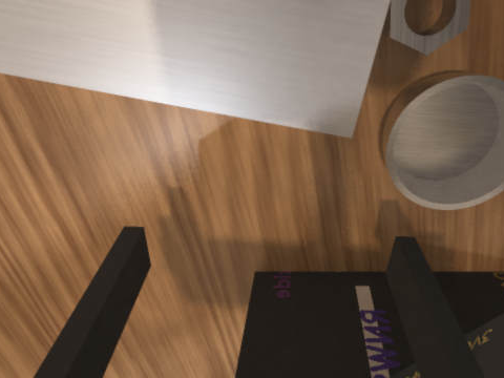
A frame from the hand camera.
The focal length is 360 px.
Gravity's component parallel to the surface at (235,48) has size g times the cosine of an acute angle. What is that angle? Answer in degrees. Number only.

90

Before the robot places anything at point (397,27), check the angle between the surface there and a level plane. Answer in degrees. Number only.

0

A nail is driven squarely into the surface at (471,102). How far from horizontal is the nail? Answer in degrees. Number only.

90

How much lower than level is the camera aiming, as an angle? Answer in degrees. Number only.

62

